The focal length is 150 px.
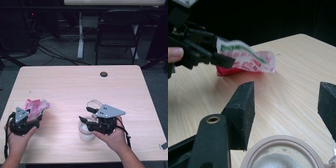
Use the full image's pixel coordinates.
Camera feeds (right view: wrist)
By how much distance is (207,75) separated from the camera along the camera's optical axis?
1.416 feet

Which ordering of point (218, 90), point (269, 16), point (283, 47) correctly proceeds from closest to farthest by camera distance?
point (218, 90) → point (283, 47) → point (269, 16)

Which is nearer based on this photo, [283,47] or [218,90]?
[218,90]

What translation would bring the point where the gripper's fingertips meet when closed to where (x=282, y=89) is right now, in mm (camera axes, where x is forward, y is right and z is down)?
(251, 49, 4)

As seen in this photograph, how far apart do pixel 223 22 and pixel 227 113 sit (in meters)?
1.158

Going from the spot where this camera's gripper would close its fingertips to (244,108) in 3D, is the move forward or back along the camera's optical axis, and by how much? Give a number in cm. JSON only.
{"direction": "back", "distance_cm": 3.6}

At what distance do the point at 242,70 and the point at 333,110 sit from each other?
0.365 metres

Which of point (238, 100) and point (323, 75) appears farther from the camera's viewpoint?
point (323, 75)

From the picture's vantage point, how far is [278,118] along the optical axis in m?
0.292

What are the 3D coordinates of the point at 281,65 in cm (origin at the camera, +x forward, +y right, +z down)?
(44.8, 9.0, -5.6)

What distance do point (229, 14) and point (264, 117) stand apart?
101.9cm

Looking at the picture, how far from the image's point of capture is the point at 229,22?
115.1 centimetres

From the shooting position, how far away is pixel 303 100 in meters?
0.325

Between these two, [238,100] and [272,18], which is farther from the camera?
[272,18]

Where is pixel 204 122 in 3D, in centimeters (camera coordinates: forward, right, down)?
(7.0, -2.1, 1.7)

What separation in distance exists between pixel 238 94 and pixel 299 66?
1.256ft

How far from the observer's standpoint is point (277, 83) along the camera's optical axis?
380 mm

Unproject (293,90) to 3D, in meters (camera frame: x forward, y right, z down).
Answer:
(0.354, 0.100, 0.016)

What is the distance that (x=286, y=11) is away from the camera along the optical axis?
1.415 metres

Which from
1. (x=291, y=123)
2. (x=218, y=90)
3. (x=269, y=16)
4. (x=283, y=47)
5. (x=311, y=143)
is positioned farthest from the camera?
(x=269, y=16)

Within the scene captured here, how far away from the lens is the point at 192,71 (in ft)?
1.487

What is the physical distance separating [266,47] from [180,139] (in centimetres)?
39.9

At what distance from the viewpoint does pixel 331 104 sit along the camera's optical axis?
79 mm

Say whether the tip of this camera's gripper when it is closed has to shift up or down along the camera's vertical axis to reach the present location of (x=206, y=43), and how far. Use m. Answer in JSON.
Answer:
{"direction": "up", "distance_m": 0.090}

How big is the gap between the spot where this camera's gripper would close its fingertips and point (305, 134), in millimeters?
184

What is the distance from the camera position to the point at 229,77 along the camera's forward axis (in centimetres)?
41.3

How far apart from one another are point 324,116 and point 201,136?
6.9 centimetres
